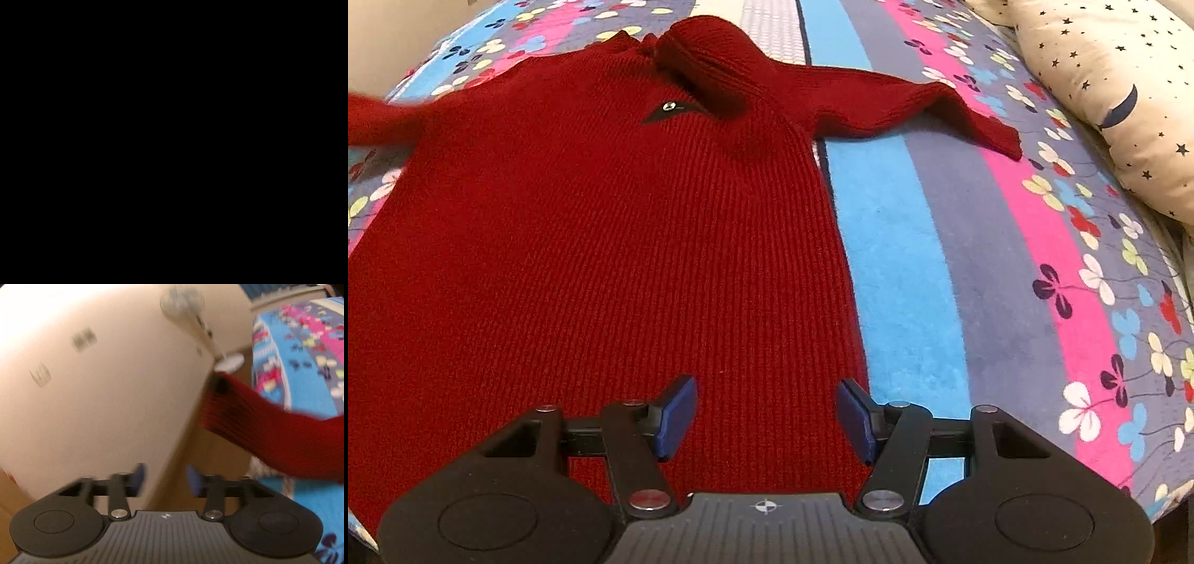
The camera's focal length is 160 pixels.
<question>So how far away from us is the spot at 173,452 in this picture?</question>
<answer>Approx. 116.9 cm.</answer>
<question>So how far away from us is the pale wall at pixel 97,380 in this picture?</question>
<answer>Approx. 83.3 cm.</answer>
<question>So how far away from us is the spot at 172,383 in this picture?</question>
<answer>Approx. 125.0 cm.</answer>
